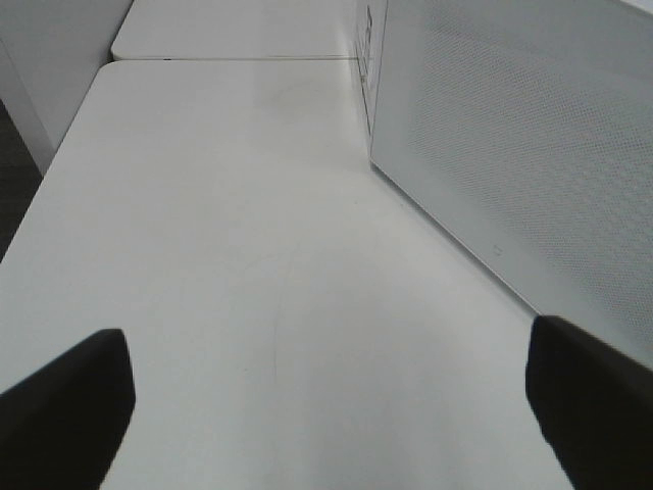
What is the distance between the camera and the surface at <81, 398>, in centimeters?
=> It's 9.8 centimeters away.
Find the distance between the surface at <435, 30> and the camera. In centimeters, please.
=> Roughly 39.0 centimeters from the viewpoint.
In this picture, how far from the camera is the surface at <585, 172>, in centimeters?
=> It's roughly 32.4 centimeters from the lens.
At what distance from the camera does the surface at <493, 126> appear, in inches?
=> That's 14.8 inches.
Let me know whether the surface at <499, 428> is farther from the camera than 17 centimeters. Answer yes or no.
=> yes
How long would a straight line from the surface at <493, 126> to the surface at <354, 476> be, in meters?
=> Around 0.264 meters.
